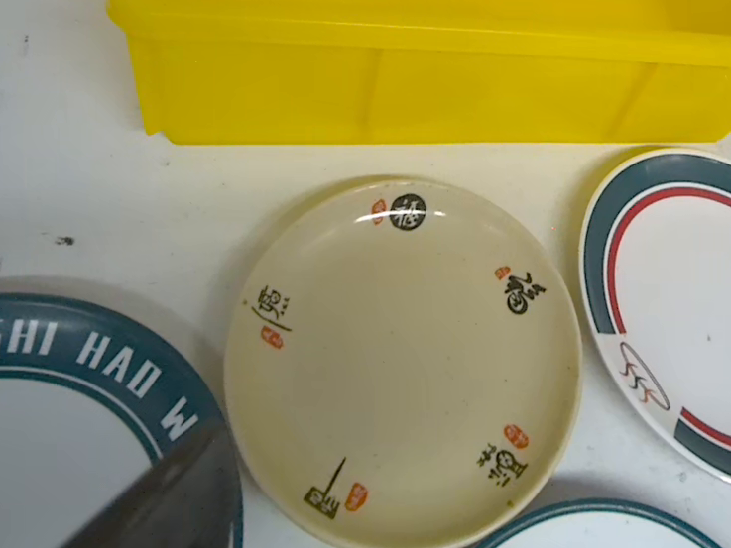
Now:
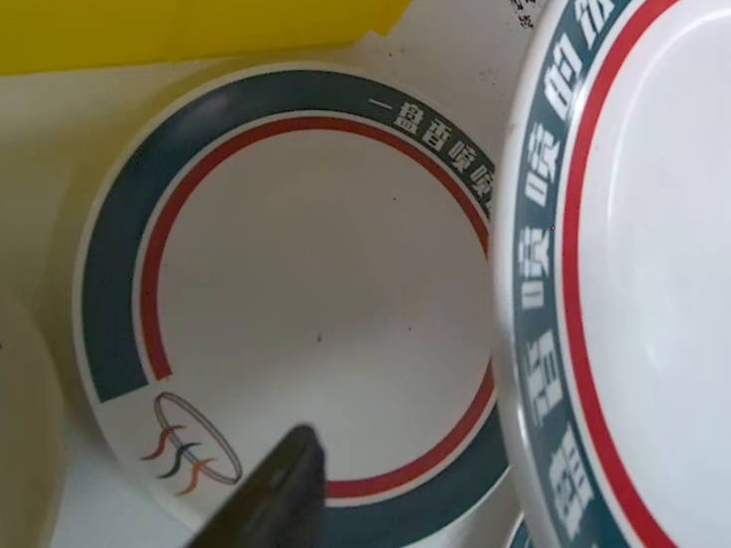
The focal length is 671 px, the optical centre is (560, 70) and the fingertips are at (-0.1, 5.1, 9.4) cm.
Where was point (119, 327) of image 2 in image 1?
[599, 296]
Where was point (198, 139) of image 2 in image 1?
[629, 192]
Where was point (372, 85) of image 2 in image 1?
out of view
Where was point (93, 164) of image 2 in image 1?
[576, 199]
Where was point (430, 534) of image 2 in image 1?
out of view
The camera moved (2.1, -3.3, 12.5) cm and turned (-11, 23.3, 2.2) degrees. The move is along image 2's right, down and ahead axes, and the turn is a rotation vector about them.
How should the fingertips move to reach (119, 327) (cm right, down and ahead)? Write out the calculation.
Match in image 1: (599, 296)
Lens distortion: small
With the camera's turn undone = (599, 296) rotated by (11, -23.3, -2.2) degrees = (327, 171)
Shift in x = 327 − 119 = 208 px
Pixels from centre = 327 − 560 = -233 px
Depth = (focal length × move right − pixels from centre × move ahead) / shift = (671 × 2.1 − (-233) × 12.5) / 208 = (1409.1 − (-2912.5)) / 208 = 4321.6 / 208 = 20.8 cm
Right of the camera ≈ -13.7 cm
Down from the camera ≈ 7.5 cm
Offset = (right, down, depth) − fingertips = (-13.7, 7.5, 20.8) − (-0.1, 5.1, 9.4) = (-13.6, 2.4, 11.4) cm
Between the fingers? no
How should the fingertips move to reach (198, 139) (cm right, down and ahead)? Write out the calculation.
Match in image 1: (629, 192)
Lens distortion: small
With the camera's turn undone = (629, 192) rotated by (11, -23.3, -2.2) degrees = (352, 65)
Shift in x = 352 − 198 = 154 px
Pixels from centre = 352 − 560 = -208 px
Depth = (focal length × move right − pixels from centre × move ahead) / shift = (671 × 2.1 − (-208) × 12.5) / 154 = (1409.1 − (-2600)) / 154 = 4009.1 / 154 = 26.0 cm
Right of the camera ≈ -14.0 cm
Down from the camera ≈ 2.5 cm
Offset = (right, down, depth) − fingertips = (-14.0, 2.5, 26.0) − (-0.1, 5.1, 9.4) = (-13.9, -2.6, 16.6) cm
Between the fingers? no
